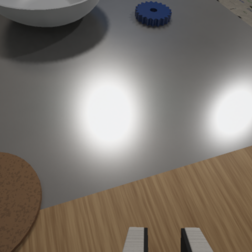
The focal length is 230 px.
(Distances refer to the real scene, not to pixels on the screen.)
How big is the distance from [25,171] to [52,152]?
1.07 inches

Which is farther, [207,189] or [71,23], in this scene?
[71,23]

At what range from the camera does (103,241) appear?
17.1cm

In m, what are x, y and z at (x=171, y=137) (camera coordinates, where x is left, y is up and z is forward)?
(-0.045, -0.012, 0.227)

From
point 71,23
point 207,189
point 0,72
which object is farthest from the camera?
point 71,23

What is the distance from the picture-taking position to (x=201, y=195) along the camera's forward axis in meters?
0.192

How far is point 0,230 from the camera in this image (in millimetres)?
172

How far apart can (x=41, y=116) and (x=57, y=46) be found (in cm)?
11.7

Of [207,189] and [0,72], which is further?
[0,72]

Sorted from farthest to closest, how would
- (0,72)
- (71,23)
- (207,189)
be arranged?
(71,23) → (0,72) → (207,189)

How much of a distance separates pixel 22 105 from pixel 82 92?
0.062m

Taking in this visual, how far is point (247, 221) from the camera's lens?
0.179 meters

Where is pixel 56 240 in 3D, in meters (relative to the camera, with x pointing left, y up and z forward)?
(0.050, -0.082, 0.172)

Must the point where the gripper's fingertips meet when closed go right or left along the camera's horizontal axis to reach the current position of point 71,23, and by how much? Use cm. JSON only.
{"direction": "left", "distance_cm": 9.7}

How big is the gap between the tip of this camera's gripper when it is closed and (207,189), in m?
0.092

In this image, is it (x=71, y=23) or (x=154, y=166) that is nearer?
(x=154, y=166)

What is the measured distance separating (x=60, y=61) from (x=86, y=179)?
0.161m

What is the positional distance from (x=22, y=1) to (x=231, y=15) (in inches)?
12.94

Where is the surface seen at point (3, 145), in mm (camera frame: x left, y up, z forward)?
(110, -18, 219)

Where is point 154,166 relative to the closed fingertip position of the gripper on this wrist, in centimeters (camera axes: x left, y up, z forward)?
(-0.7, 2.7, 8.9)

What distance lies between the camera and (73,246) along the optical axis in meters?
0.169

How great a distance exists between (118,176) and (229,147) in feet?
0.363

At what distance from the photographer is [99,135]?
0.227m

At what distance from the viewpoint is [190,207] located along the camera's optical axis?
18.6cm

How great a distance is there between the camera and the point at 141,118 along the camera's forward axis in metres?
0.240

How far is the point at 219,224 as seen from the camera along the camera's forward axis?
0.584 feet
